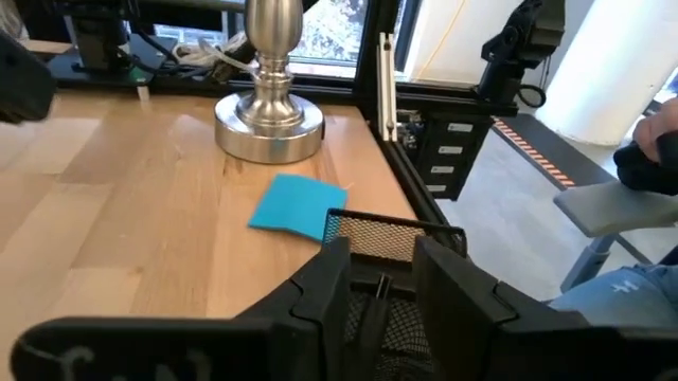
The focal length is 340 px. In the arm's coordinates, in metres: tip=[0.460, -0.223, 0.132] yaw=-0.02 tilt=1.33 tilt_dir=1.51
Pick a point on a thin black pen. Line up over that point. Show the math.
Thin black pen: at (379, 288)
Where the gripper would land: below the picture
Gap right in the picture ≈ 0.040 m
Gap up in the picture ≈ 0.095 m
Picture right, in the arm's axes = (cos(yaw), sin(yaw)) = (cos(-0.02), sin(-0.02)) = (1.000, -0.020)
Picture up, in the arm's axes = (-sin(yaw), cos(yaw)) = (0.020, 1.000)
Move = gap right * picture right + gap up * picture up = 0.040 * (1.000, -0.020) + 0.095 * (0.020, 1.000) = (0.042, 0.094) m
Target = tip + move = (0.460, -0.223) + (0.042, 0.094) = (0.502, -0.129) m
Distance to move = sqrt(0.042^2 + 0.094^2) = 0.103 m
Lined up already (within 0.02 m)? 0.103 >= 0.02, so no
